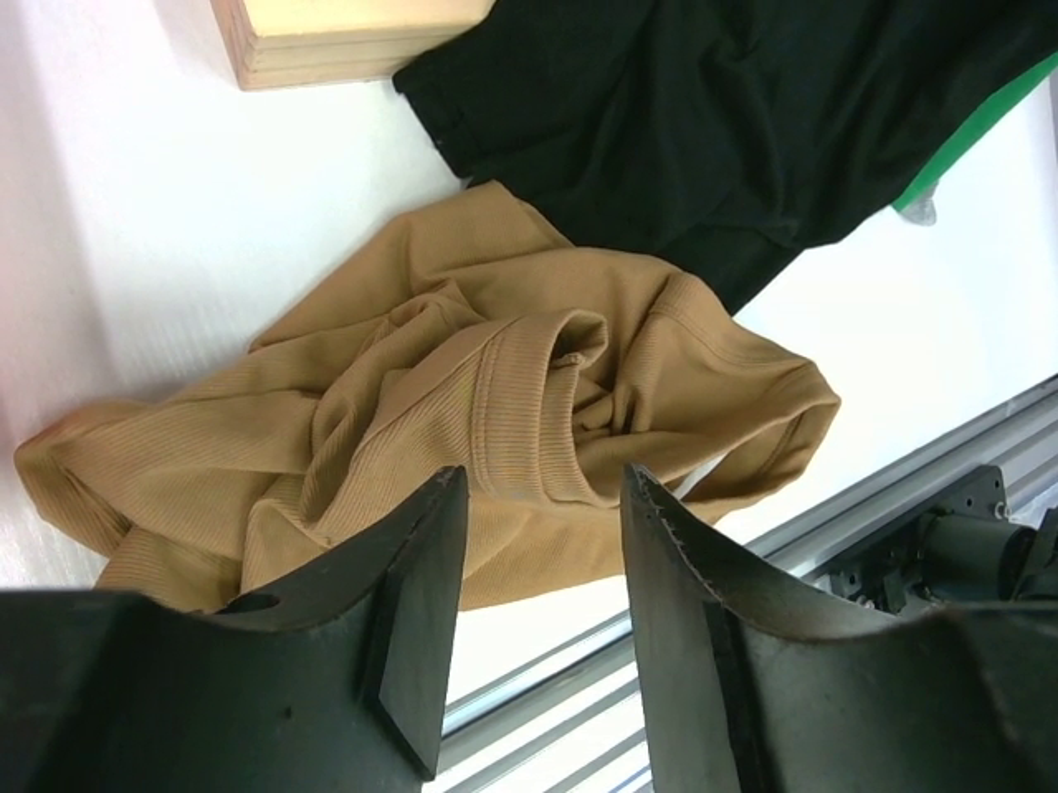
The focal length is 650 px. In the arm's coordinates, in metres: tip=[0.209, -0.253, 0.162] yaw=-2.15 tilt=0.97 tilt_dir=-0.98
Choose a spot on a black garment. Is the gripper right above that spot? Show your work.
Black garment: at (718, 136)
Where the gripper would land: (428, 453)
Error right in the picture ≈ 0.162 m
Error up in the picture ≈ 0.148 m
Picture right, in the arm's axes = (cos(yaw), sin(yaw)) = (cos(-2.15), sin(-2.15)) = (-0.547, -0.837)
Picture up, in the arm's axes = (-sin(yaw), cos(yaw)) = (0.837, -0.547)
Move = error right × picture right + error up × picture up = 0.162 × (-0.547, -0.837) + 0.148 × (0.837, -0.547) = (0.035, -0.217) m
Target = tip + move = (0.209, -0.253) + (0.035, -0.217) = (0.244, -0.470) m
Length of the move = √(0.035² + (-0.217)²) = 0.220 m
Lined up (within 0.02 m)? 0.220 ≥ 0.02, so no
